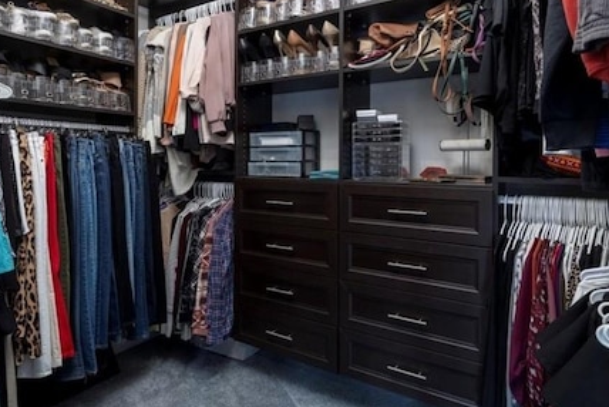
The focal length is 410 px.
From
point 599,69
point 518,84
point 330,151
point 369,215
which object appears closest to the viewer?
point 599,69

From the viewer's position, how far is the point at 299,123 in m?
2.11

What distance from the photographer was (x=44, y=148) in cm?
152

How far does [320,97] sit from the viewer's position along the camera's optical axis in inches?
89.8

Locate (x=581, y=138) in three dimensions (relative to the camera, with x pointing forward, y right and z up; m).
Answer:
(0.92, 0.57, 0.14)

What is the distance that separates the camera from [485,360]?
5.22 feet

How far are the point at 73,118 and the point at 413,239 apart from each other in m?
1.83

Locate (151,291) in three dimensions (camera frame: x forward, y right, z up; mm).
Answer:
(2051, -792, -446)

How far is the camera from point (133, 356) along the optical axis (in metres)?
2.32

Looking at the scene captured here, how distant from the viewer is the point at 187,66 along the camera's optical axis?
2.02 m

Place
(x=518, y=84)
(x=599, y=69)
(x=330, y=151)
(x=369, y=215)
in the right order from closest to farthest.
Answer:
(x=599, y=69) < (x=518, y=84) < (x=369, y=215) < (x=330, y=151)

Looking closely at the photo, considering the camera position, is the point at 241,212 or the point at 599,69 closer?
the point at 599,69

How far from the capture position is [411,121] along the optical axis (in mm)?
2078

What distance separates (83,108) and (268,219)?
1.09 m

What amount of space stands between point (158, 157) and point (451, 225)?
5.15 ft

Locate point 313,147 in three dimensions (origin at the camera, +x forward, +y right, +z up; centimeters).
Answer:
(218, 4, 31)

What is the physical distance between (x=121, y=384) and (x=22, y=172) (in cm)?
118

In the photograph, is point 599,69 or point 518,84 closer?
point 599,69

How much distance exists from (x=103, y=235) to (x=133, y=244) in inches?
7.4

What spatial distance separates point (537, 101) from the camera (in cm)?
135

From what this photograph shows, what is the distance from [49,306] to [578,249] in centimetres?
189

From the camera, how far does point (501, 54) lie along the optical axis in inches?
55.8
